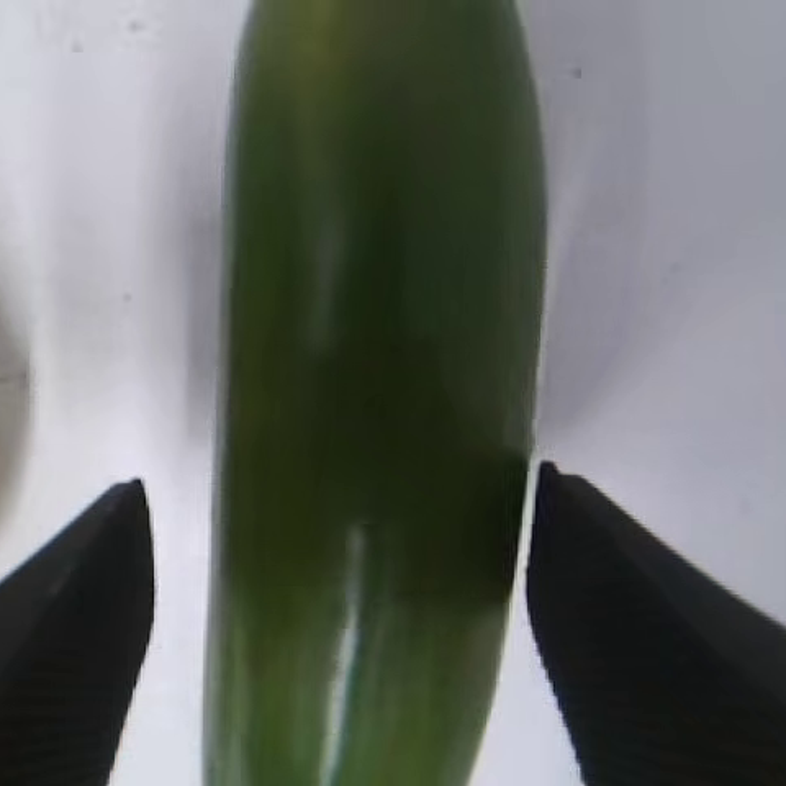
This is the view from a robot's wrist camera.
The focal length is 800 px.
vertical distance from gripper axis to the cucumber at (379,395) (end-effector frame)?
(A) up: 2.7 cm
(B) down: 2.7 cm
A

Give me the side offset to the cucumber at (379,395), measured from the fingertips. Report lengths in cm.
Right: 0.5 cm

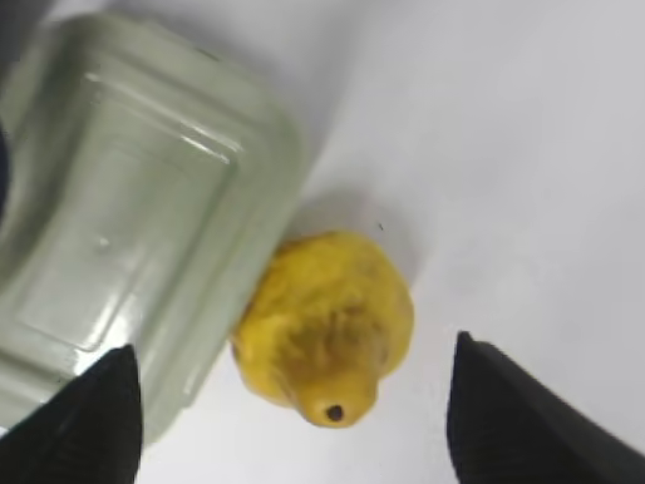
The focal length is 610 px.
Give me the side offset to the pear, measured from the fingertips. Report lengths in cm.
Right: 1.1 cm

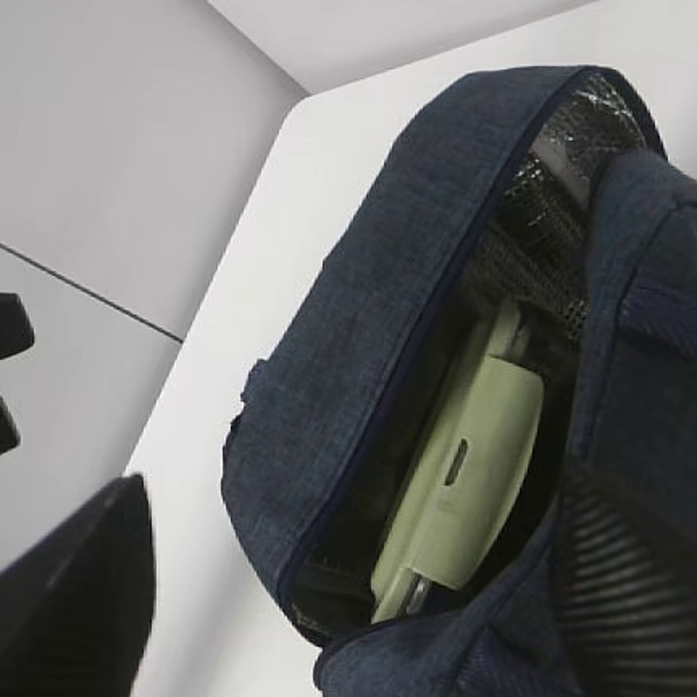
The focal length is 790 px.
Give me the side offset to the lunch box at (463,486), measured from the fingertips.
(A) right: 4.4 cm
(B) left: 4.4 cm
A

